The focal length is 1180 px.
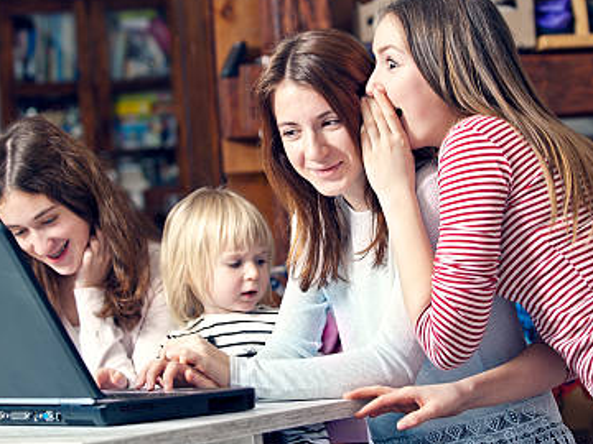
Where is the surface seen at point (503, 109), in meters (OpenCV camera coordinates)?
(0.26, -0.14, 1.49)

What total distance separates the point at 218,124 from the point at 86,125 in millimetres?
2774

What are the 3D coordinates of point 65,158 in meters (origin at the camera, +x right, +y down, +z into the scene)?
(-0.44, -0.12, 2.24)

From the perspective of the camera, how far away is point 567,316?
1.39 m

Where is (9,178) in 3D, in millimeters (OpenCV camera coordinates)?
(-538, -82, 2217)

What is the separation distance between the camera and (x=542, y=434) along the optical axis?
152 cm

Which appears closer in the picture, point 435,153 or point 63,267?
point 435,153

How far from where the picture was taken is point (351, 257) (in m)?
1.70

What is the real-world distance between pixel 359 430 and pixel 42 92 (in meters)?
4.89

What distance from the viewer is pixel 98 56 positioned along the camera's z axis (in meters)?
6.32

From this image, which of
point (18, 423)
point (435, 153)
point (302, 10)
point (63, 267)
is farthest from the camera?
point (302, 10)

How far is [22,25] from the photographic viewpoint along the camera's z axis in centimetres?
629

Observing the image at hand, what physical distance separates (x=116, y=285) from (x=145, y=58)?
14.3ft

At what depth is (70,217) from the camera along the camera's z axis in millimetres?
2227

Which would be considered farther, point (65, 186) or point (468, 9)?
point (65, 186)

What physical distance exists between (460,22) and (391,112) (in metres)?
0.15

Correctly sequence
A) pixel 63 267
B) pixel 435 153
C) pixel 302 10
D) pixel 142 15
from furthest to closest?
1. pixel 142 15
2. pixel 302 10
3. pixel 63 267
4. pixel 435 153

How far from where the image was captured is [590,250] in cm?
138

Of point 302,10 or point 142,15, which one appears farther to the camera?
point 142,15

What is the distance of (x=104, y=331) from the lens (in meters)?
2.14

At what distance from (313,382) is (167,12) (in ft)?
17.1

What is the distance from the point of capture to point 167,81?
640 cm

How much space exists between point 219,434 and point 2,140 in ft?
4.15
